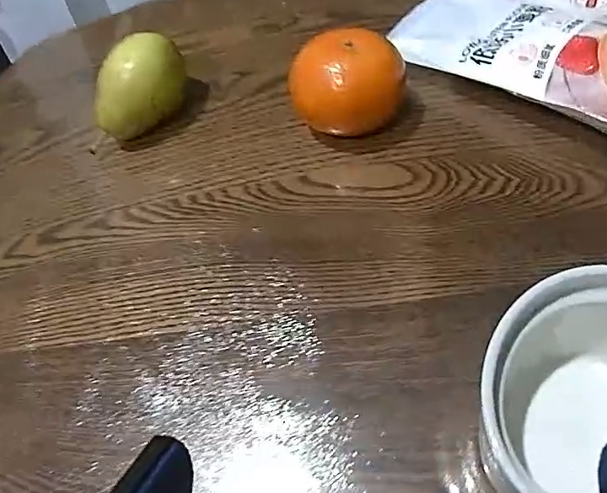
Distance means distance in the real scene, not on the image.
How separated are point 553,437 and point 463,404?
38 millimetres

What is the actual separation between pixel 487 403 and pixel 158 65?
0.824 feet

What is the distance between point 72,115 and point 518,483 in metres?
0.364

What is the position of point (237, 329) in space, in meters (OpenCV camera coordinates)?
(-0.030, 0.036, 0.226)

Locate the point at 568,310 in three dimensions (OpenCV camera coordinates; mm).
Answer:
(83, 19, 146)

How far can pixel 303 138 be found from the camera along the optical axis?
284 mm

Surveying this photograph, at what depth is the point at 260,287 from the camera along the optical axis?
23.5cm

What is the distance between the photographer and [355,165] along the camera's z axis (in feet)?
0.873

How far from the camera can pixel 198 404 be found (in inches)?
8.24

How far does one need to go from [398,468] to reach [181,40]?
33.9 centimetres

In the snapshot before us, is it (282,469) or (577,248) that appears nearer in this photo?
(282,469)

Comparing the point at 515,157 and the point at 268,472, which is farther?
the point at 515,157

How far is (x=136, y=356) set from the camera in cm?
22.8

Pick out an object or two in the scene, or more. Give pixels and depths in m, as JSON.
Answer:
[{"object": "pear", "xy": [139, 83], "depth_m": 0.278}, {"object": "brown counter", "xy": [148, 294], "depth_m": 0.245}, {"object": "snack bag", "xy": [602, 66], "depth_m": 0.223}]

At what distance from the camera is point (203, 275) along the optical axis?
246 millimetres

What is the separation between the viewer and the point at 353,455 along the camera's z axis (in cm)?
18.5

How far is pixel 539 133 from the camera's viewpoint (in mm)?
259
